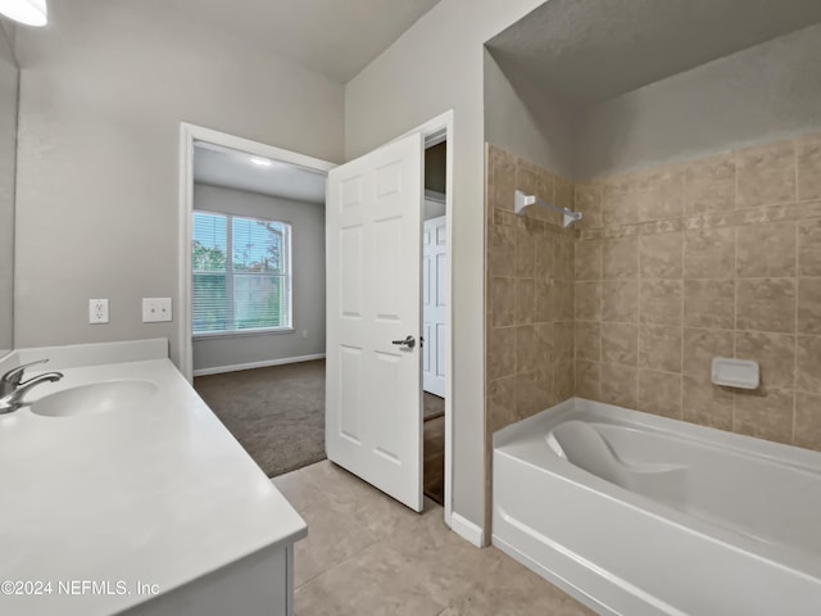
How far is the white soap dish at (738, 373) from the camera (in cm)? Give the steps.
Edge pixels: (710, 370), (760, 376)
Real size ≈ 23.6 cm
Apparent size = √((760 - 710)² + (376 - 370)²) = 50 px
Focal length ≈ 360 px
Distance = focal length × real size / apparent size = 360 × 23.6 / 50 = 169.9 cm
